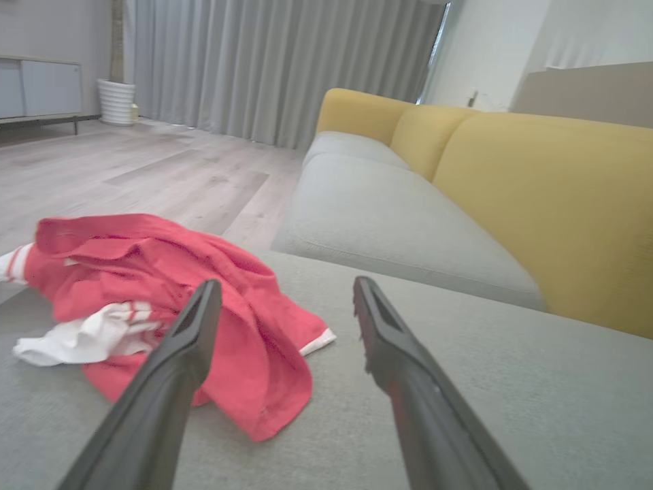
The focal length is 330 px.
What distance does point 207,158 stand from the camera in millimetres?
2488

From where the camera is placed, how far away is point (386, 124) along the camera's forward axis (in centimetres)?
280.2

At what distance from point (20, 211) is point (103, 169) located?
692 millimetres

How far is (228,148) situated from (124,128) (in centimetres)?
97.4

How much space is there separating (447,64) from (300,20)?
1.51m

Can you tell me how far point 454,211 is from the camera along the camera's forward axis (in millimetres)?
1063

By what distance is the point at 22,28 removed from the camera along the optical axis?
1.99 metres

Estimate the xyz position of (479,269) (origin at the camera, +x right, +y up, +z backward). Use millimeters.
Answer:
(303, -49, -702)

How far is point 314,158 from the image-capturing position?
1.57 meters

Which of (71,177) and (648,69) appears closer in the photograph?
(648,69)

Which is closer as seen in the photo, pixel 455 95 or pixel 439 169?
pixel 439 169

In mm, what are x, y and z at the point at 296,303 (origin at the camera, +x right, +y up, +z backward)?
(-34, -65, -368)

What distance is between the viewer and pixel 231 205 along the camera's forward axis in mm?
1704

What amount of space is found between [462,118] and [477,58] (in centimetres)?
104.4

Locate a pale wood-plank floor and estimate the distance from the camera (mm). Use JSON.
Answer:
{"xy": [54, 169], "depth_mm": 1581}

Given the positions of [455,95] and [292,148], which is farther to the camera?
[292,148]

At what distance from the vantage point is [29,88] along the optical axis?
5.850ft

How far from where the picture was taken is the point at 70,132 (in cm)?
235.6
